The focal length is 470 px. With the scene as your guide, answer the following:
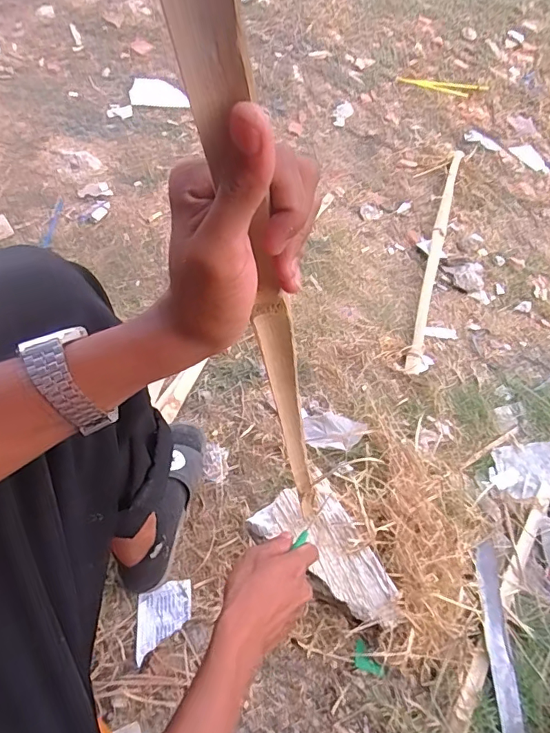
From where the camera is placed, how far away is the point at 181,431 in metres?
0.757

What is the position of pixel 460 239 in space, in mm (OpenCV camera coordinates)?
(445, -306, 1140)

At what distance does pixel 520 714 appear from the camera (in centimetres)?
61.0

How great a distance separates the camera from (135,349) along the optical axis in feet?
0.769

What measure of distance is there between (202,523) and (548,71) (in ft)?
5.819

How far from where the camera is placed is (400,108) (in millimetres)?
1395

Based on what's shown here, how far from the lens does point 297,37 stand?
1484 mm

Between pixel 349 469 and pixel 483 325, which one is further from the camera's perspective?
pixel 483 325

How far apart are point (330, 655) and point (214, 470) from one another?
30.9 centimetres

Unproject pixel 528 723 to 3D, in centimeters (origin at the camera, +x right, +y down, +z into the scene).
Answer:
(32.4, 45.6, 60.5)

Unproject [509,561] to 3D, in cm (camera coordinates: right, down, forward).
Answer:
(36.2, 30.1, 73.0)

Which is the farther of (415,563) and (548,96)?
(548,96)

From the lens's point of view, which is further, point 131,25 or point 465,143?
point 131,25

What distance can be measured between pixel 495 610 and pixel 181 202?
73.1 centimetres

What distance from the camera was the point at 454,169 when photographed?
1260mm

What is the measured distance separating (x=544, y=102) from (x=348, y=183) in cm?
78.4

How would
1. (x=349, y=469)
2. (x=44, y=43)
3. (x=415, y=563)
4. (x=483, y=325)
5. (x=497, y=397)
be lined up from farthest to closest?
1. (x=44, y=43)
2. (x=483, y=325)
3. (x=497, y=397)
4. (x=349, y=469)
5. (x=415, y=563)

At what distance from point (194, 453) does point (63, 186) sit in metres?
0.776

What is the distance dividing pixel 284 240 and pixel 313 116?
1336mm

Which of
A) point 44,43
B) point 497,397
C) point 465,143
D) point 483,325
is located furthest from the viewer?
point 44,43

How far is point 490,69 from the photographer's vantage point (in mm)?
1535

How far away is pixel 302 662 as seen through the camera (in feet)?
2.079

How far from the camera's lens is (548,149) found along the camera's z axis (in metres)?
1.363
